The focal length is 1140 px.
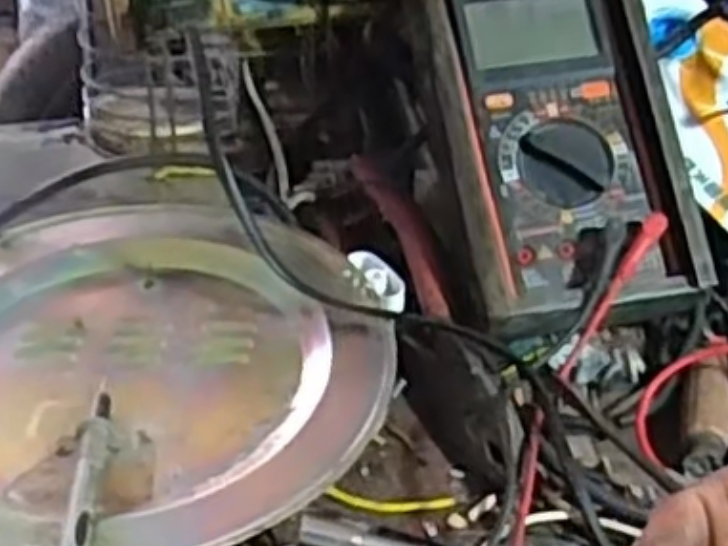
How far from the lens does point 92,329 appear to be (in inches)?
19.74

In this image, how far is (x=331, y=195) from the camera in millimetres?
589

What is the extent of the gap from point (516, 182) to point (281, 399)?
14.7 centimetres

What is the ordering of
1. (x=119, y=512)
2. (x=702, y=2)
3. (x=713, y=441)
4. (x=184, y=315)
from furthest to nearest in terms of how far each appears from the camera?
(x=702, y=2), (x=184, y=315), (x=713, y=441), (x=119, y=512)

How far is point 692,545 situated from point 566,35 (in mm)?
314

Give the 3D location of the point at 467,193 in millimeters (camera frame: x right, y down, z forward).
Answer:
(45, -35, 497)

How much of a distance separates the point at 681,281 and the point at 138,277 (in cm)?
24.2

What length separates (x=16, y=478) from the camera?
0.434 m

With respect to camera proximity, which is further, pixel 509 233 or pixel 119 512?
pixel 509 233

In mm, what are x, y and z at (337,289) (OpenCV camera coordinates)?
(-11, 7, 501)

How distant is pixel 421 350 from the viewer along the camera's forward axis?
1.632 ft

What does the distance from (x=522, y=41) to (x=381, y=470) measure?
21.4 cm

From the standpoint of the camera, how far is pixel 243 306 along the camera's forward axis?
510 mm

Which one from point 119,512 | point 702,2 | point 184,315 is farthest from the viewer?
point 702,2

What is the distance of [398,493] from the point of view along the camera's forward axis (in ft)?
1.483

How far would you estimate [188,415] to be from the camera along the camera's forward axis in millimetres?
458

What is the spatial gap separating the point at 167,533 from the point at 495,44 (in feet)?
0.881

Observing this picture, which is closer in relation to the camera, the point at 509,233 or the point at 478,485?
the point at 478,485

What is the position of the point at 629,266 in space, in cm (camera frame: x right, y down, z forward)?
(11.5, -0.3, 48.9)

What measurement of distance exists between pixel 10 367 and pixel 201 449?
9.3 cm

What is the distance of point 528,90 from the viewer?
0.528m

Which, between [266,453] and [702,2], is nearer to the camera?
[266,453]

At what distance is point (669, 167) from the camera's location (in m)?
0.508
